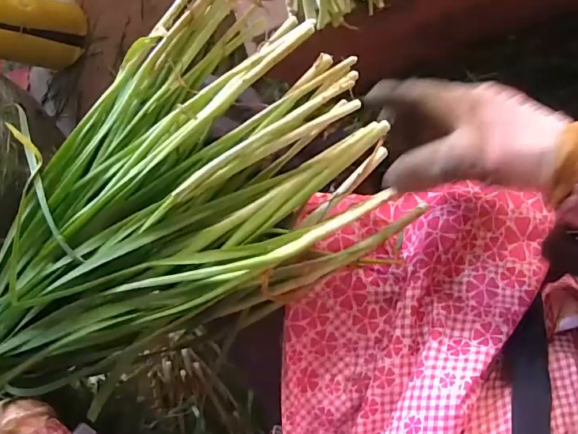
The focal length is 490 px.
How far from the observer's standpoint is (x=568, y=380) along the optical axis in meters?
0.273

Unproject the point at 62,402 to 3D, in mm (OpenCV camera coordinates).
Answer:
(-201, 164, 375)

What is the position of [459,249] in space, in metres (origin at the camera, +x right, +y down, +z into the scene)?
(0.127, 0.025, 0.346)

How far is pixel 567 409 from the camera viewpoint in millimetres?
261

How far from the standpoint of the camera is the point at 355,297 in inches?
13.68

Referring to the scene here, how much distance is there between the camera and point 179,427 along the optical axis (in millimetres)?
448

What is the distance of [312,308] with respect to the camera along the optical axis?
34.2 centimetres

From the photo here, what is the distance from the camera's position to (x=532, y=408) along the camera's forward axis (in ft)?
0.892

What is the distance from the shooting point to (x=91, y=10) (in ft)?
3.160

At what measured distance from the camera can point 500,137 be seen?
0.252 m

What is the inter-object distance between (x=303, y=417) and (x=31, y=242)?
0.240 m

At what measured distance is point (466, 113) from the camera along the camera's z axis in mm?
270

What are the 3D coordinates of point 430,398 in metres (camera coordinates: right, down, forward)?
(0.087, 0.114, 0.279)
